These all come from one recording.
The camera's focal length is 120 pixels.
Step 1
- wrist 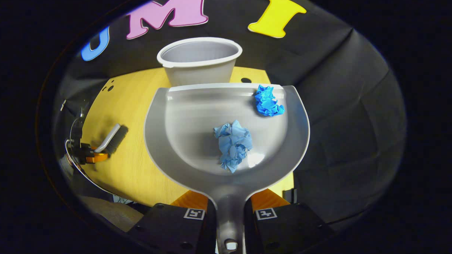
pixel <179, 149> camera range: 15 centimetres
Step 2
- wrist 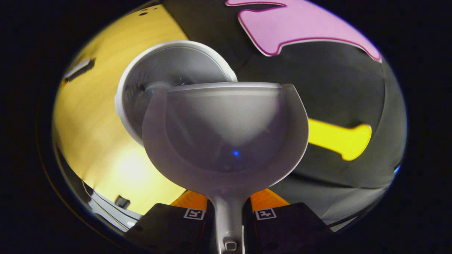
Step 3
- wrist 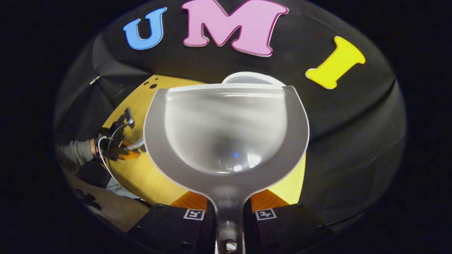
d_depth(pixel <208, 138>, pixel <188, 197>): 6 centimetres
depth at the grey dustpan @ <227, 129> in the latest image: 15 centimetres
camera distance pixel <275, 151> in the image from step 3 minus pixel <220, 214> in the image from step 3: 8 centimetres
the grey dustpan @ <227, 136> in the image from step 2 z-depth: 15 centimetres
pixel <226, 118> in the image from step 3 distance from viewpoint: 16 centimetres
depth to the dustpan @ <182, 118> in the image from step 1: 16 centimetres
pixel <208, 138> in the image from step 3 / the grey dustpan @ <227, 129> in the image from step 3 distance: 3 centimetres
